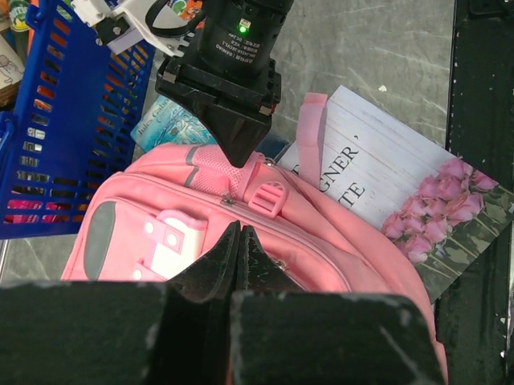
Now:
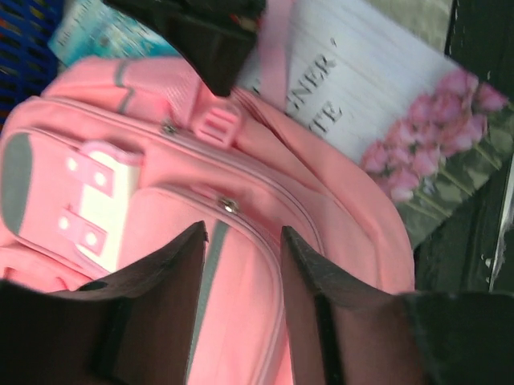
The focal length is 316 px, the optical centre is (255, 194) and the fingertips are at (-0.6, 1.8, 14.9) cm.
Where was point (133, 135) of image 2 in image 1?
[199, 205]
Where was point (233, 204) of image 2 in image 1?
[282, 264]
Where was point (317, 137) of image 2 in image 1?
[346, 209]
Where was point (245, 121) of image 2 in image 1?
[289, 196]
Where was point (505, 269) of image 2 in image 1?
out of view
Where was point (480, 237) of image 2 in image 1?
[493, 296]
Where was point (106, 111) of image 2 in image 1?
[176, 185]
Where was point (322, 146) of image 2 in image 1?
[350, 216]
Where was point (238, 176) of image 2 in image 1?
[284, 240]
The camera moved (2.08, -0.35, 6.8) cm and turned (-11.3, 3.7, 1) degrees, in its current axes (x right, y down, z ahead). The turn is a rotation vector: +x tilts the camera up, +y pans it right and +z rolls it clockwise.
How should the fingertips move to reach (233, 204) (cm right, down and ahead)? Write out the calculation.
Match in image 1: (282, 264)
Lens distortion: small
Without the rotation = (282, 264) rotated by (11.3, -3.7, -1) degrees = (262, 200)
Shift in x = 262 - 233 = 29 px
Pixels from centre = 262 - 255 = 7 px
Depth = (focal length * move right - pixels from centre * move ahead) / shift = (316 * 2.08 - 7 * 6.8) / 29 = (657.28 - 47.6) / 29 = 609.68 / 29 = 21.0 cm
Right of the camera = (x - centre x) * depth / focal length = (233 - 255) * 21.0 / 316 = -1.5 cm
Down from the camera = (y - centre y) * depth / focal length = (204 - 194) * 21.0 / 316 = 0.7 cm
From the fingertips = (right, down, depth) - fingertips = (-1.5, 0.7, 21.0) - (-0.6, 1.8, 14.9) = (-0.9, -1.1, 6.1) cm
Would the fingertips close on that exact spot? no
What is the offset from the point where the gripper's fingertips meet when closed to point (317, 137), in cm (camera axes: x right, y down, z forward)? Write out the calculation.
Match in image 1: (346, 209)
Lens distortion: small
Without the rotation = (346, 209) rotated by (11.3, -3.7, -1) degrees = (325, 145)
Shift in x = 325 - 317 = 8 px, too small to triangulate
Depth by eye ≈ 26.3 cm
Right of the camera = (x - centre x) * depth / focal length = (317 - 255) * 26.3 / 316 = 5.2 cm
Down from the camera = (y - centre y) * depth / focal length = (137 - 194) * 26.3 / 316 = -4.7 cm
From the fingertips = (right, down, depth) - fingertips = (5.2, -4.7, 26.3) - (-0.6, 1.8, 14.9) = (5.8, -6.5, 11.4) cm
Would the fingertips close on that exact spot? no
